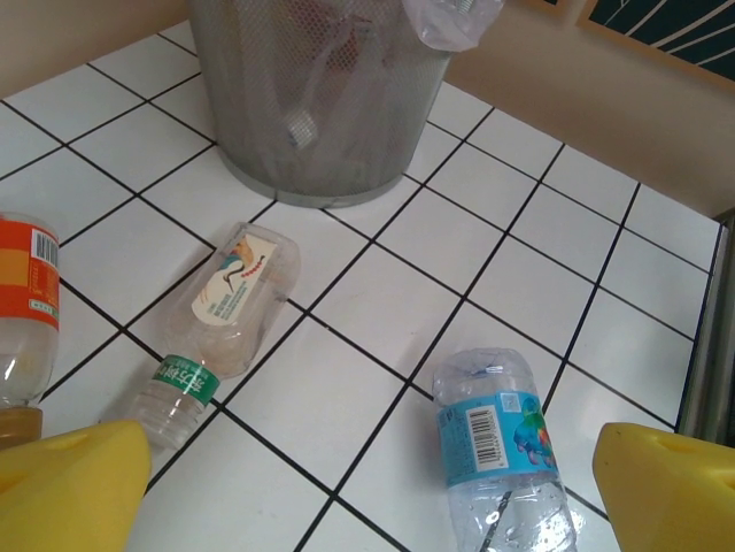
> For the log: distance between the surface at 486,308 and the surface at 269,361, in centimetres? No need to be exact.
19 cm
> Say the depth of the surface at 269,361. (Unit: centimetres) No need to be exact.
It's 35 cm away.
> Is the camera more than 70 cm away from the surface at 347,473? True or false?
false
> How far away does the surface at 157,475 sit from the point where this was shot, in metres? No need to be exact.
Close to 0.29 m.
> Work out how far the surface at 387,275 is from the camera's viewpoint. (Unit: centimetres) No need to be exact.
Its depth is about 41 cm.
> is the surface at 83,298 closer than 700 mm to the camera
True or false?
true
